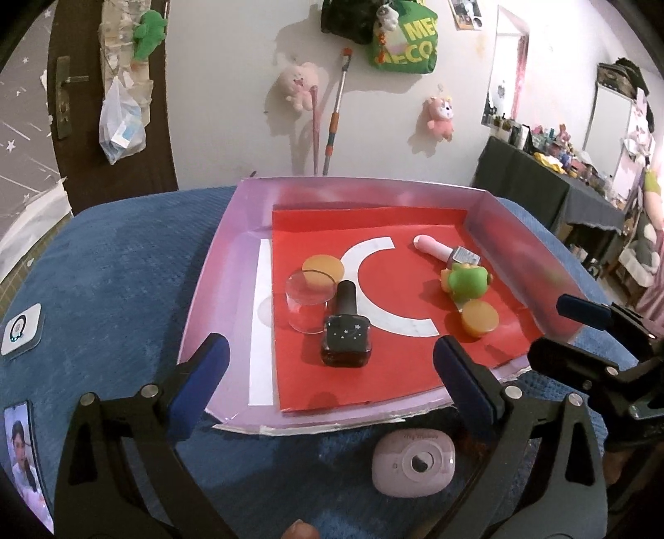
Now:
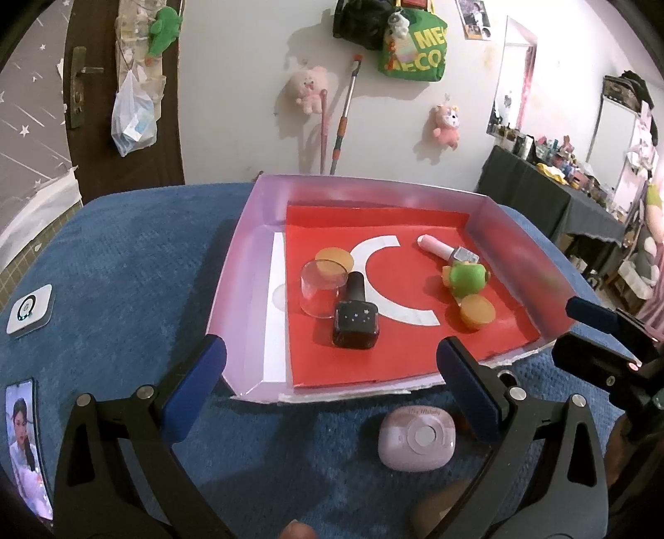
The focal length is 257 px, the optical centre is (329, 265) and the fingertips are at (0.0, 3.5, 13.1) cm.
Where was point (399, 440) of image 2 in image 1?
[393, 468]
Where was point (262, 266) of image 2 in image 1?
[248, 277]
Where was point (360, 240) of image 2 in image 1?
[351, 244]
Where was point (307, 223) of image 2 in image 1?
[295, 227]
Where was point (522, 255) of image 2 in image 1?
[524, 251]
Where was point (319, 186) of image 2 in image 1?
[306, 188]
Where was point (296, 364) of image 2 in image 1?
[284, 386]
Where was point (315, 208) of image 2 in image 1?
[302, 212]
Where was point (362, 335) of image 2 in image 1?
[353, 353]
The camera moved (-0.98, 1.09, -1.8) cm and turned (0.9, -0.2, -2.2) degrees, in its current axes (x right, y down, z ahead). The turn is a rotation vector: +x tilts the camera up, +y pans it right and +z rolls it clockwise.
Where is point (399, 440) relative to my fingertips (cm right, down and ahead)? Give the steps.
Match in image 1: (393, 468)
Lens distortion: too large to triangulate
Depth ≈ 12.0 cm
Right of the camera ≈ 4.0 cm
Down from the camera ≈ 10.2 cm
Offset = (right, down, depth) - fingertips = (4.0, 10.2, 12.0) - (0.0, 3.5, 13.1) = (4.0, 6.7, -1.1) cm
Between the fingers? no
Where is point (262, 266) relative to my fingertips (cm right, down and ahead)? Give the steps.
Match in image 1: (248, 277)
Lens distortion: too large to triangulate
Depth ≈ 25.3 cm
Right of the camera = (x - centre x) · depth / focal length = (262 - 329) · 25.3 / 257 = -6.6 cm
Down from the camera = (y - centre y) · depth / focal length = (266 - 265) · 25.3 / 257 = 0.1 cm
Offset = (right, down, depth) - fingertips = (-6.6, 0.1, 25.3) - (0.0, 3.5, 13.1) = (-6.6, -3.4, 12.2) cm
Between the fingers? no
